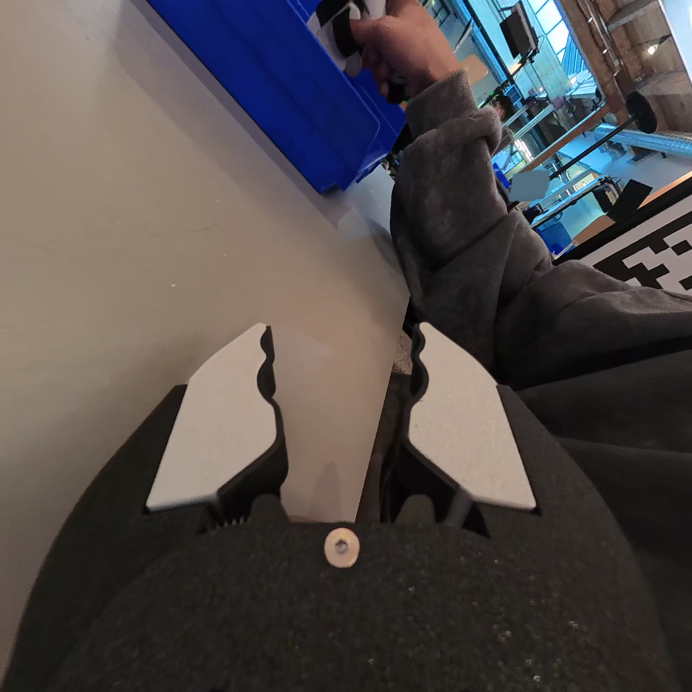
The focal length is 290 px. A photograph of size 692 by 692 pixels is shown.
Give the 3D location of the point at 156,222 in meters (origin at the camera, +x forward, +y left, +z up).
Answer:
(0.187, 0.122, 0.080)

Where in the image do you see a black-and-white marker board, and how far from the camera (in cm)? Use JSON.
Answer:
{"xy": [655, 258], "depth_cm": 50.1}

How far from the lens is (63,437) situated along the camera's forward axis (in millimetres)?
115

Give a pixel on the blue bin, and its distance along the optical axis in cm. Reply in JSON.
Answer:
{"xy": [299, 93], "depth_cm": 29.4}

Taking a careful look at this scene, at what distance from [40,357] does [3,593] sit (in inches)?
3.20

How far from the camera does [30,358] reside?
4.68 inches

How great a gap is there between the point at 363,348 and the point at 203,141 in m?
0.23

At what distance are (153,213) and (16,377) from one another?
12.4cm

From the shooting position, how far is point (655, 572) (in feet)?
0.59

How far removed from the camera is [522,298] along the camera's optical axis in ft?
1.23

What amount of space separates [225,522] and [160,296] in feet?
0.48

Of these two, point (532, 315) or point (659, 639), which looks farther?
point (532, 315)

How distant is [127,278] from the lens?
0.523 feet

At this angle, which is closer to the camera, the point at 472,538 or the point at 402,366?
the point at 472,538

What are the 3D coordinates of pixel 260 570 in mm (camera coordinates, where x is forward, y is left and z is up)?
(46, 14, -36)

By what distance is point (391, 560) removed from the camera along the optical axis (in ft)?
0.16

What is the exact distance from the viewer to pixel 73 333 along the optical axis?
13.2cm

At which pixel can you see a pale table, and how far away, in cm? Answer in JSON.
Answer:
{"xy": [112, 224], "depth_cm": 16.7}

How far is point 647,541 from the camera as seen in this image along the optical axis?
0.623 ft

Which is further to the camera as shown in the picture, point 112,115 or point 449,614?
point 112,115

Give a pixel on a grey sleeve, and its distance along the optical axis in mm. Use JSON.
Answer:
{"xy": [468, 224], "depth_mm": 374}
